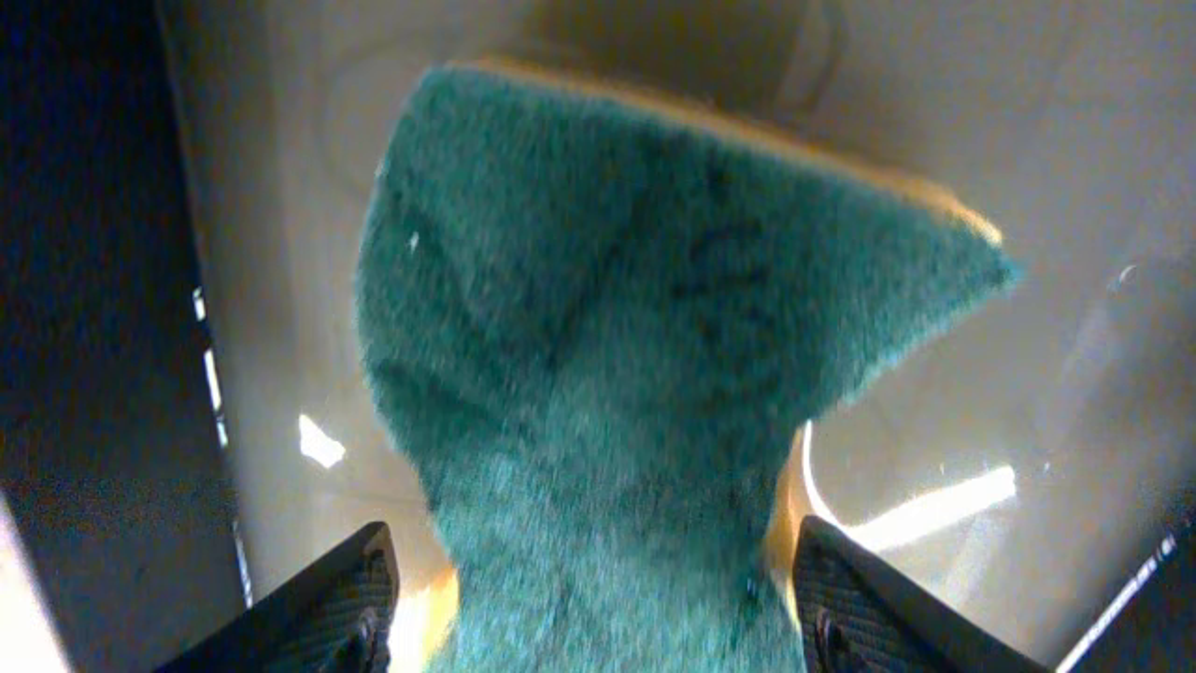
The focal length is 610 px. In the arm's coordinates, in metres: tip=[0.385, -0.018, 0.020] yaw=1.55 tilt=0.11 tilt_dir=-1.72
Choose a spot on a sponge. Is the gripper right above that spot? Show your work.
Sponge: pixel (649, 279)
Going straight down, the gripper lands at: (593, 552)
Error right in the picture ≈ 0.007 m
Error up in the picture ≈ 0.047 m
Picture right, in the arm's axes = (cos(yaw), sin(yaw)) = (cos(1.55), sin(1.55)) = (0.021, 1.000)
Picture up, in the arm's axes = (-sin(yaw), cos(yaw)) = (-1.000, 0.021)
Move = error right * picture right + error up * picture up = 0.007 * (0.021, 1.000) + 0.047 * (-1.000, 0.021) = (-0.047, 0.008) m
New position = tip + move = (0.385, -0.018) + (-0.047, 0.008) = (0.338, -0.010) m
Length of the move = sqrt((-0.047)^2 + 0.008^2) = 0.048 m
Lined up (within 0.02 m)? 0.048 >= 0.02, so no
